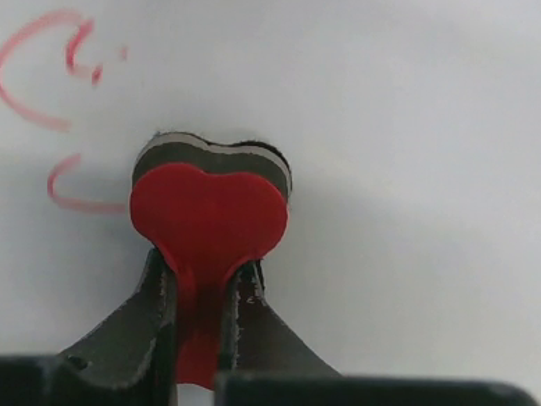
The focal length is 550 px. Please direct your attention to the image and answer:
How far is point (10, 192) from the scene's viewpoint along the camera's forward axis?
0.145 meters

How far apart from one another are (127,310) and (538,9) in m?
0.128

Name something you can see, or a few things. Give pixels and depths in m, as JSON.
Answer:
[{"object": "small red eraser", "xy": [209, 214], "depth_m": 0.123}]

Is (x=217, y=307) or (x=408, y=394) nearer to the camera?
(x=408, y=394)

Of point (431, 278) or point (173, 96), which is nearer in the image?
point (173, 96)

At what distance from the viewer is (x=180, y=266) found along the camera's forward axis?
0.125m

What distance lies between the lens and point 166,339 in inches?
3.51

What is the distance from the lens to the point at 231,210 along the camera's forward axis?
12.3 centimetres

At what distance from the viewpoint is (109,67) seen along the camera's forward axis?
136 millimetres

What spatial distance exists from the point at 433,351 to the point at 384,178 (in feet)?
0.218

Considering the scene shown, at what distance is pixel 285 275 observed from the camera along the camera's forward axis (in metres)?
0.165

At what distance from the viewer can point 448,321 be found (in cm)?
18.2

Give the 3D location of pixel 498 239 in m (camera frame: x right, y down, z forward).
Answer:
(0.070, 0.011, 0.172)

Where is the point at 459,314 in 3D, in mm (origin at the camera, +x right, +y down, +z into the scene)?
(61, 36, 181)

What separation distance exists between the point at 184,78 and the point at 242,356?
80 mm

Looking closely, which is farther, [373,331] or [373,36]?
[373,331]

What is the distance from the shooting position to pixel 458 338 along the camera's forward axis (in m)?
0.185
